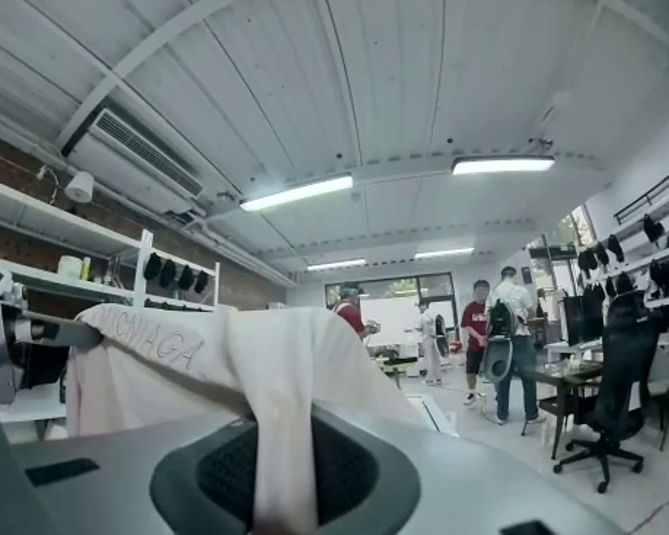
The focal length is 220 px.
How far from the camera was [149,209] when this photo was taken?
2.13m

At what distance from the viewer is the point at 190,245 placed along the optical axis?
2934 mm

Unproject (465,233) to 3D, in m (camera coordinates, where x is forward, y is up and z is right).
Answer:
(4.172, 0.686, 2.596)

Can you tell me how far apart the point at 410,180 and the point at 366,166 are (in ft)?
2.32

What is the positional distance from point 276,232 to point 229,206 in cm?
128.7

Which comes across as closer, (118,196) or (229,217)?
(118,196)

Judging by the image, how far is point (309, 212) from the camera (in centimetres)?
341.9

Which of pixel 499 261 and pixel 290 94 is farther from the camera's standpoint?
pixel 499 261

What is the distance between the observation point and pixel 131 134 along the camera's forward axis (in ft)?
4.17

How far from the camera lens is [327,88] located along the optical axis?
1567 millimetres

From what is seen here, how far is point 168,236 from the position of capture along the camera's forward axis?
8.311ft

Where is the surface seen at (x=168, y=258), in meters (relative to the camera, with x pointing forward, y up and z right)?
(1.702, 0.112, -1.526)

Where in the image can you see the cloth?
[197,347]

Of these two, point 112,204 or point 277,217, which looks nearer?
point 112,204

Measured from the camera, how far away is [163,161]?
64.50 inches

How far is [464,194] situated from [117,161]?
4.34m

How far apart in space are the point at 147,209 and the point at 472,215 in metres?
5.09

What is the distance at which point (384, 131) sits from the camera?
2060 mm
